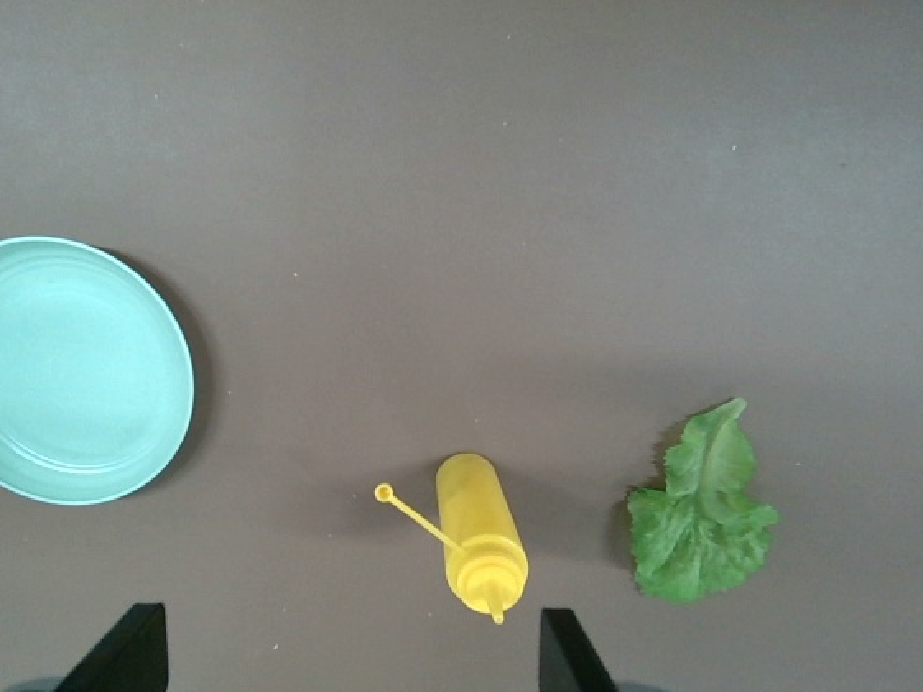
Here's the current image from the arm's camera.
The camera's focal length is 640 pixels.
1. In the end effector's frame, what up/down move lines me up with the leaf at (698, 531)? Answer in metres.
For the arm to point straight at the leaf at (698, 531), its up/down shift in gripper coordinates is 0.090 metres down.
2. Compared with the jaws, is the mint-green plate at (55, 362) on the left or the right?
Left, judging by the image.
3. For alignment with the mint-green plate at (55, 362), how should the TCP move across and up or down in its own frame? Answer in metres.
The gripper should go 0.245 metres left and 0.044 metres up.
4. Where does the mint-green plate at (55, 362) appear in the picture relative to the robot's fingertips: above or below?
The mint-green plate at (55, 362) appears above the robot's fingertips in the picture.
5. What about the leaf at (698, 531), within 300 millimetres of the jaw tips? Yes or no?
no
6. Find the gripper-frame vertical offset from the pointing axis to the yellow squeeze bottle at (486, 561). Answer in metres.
Go 0.057 metres down.
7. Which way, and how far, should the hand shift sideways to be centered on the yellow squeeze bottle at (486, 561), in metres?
Probably 0.060 metres right.
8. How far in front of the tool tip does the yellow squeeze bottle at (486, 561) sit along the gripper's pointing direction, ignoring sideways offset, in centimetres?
Looks like 18.3 centimetres.
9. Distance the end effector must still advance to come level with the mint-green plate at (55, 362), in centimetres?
Roughly 32.0 centimetres.
